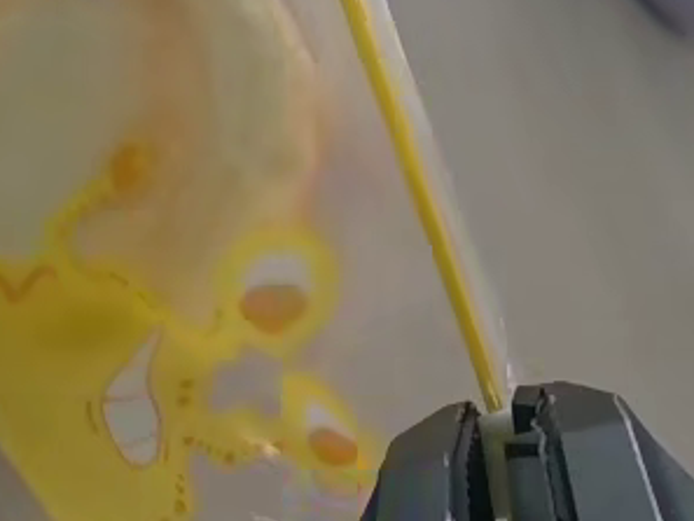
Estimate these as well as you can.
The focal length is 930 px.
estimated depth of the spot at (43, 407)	17.8 centimeters
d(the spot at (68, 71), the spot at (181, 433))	7.4 centimeters
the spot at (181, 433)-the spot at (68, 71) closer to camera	the spot at (68, 71)
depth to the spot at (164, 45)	15.2 centimeters
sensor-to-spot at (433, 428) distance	8.8 centimeters
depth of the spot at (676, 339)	39.3 centimeters
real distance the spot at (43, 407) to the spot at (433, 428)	11.2 centimeters
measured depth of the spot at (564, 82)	44.1 centimeters
